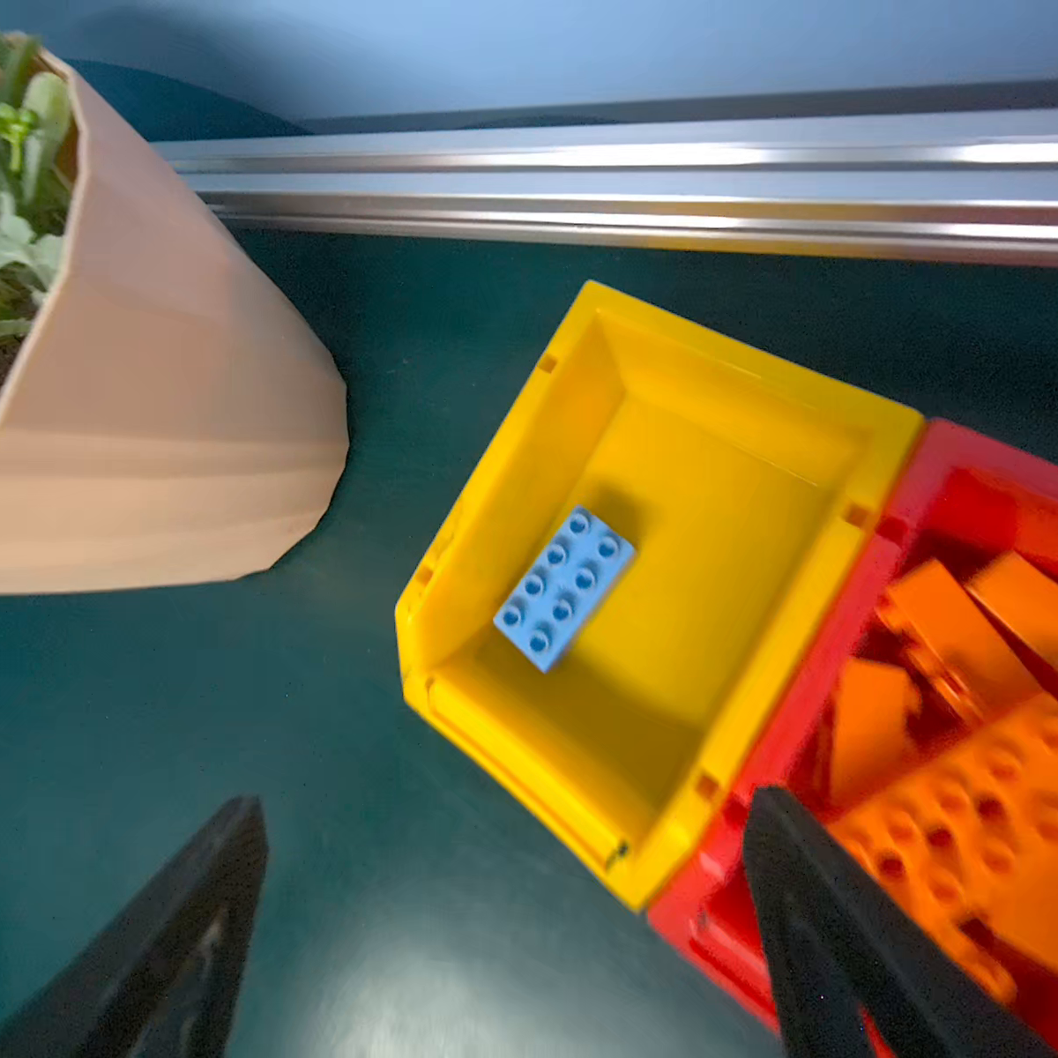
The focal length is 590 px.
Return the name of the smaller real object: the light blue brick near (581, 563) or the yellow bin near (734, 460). the light blue brick
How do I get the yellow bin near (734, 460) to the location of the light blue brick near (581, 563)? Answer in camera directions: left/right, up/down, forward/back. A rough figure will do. left: 68mm; down: 41mm; back: 9mm
